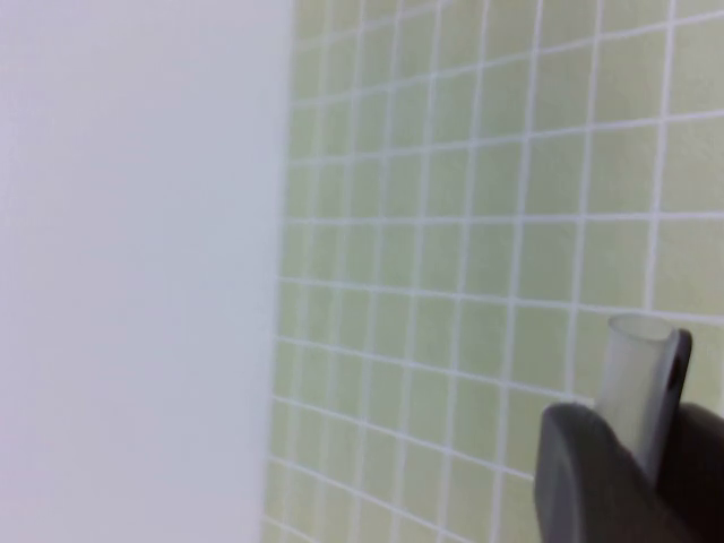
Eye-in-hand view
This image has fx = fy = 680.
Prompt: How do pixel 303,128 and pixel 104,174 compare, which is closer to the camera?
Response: pixel 104,174

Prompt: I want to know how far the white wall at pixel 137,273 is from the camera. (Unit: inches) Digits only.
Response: 20.2

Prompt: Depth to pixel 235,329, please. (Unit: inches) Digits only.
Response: 22.6

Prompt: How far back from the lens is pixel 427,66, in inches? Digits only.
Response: 19.6

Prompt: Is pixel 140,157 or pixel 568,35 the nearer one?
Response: pixel 568,35

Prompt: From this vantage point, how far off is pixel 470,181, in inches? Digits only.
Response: 18.0

